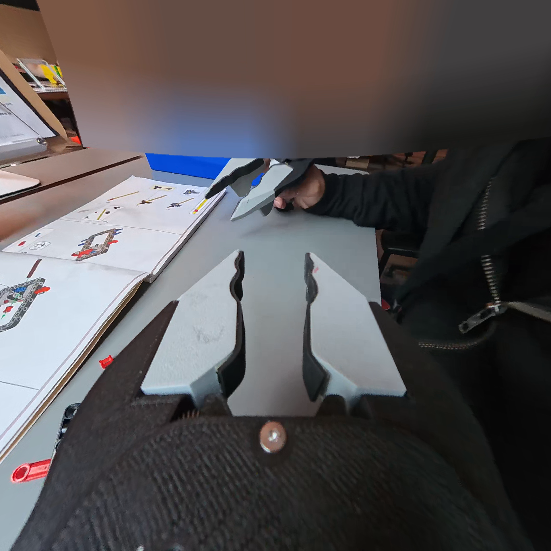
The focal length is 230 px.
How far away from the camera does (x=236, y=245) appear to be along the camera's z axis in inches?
12.53

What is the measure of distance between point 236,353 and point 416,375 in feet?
0.17

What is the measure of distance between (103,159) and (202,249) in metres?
0.49

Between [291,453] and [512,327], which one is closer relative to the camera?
[291,453]

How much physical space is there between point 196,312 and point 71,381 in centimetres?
16.3

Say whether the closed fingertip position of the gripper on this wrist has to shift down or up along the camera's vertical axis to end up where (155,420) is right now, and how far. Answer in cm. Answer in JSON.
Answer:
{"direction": "down", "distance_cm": 5.0}

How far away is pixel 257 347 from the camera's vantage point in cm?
20.2

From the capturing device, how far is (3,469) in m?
0.13

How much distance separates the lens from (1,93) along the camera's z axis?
0.36 meters

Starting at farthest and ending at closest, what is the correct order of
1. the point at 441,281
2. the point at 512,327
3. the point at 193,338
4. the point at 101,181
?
the point at 101,181 > the point at 441,281 > the point at 512,327 > the point at 193,338

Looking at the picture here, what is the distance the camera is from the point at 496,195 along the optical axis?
18.9 centimetres

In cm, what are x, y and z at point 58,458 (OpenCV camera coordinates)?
(-4.7, 3.9, 5.0)

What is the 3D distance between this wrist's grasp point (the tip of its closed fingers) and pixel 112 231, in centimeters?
28.2

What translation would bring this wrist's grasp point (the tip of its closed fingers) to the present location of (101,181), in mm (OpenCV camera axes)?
(-345, -171, 306)

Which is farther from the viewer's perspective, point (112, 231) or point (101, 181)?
point (101, 181)

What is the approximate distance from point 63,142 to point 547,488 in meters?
0.72

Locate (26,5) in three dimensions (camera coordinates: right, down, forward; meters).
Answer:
(-1.307, -1.416, 1.212)

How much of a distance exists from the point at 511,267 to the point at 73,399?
33.9cm

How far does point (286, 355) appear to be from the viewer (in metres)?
0.20

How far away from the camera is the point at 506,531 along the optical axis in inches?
1.62

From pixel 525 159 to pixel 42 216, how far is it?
0.56 meters

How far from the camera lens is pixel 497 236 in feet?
0.58

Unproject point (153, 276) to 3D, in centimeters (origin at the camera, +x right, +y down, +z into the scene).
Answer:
(-13.4, 0.1, 25.5)

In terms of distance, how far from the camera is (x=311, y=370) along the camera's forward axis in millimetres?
73

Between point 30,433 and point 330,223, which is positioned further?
point 330,223

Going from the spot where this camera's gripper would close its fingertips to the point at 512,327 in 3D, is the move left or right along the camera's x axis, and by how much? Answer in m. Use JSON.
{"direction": "right", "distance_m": 0.168}

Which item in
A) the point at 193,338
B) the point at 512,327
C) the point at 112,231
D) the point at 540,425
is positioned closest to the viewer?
the point at 193,338
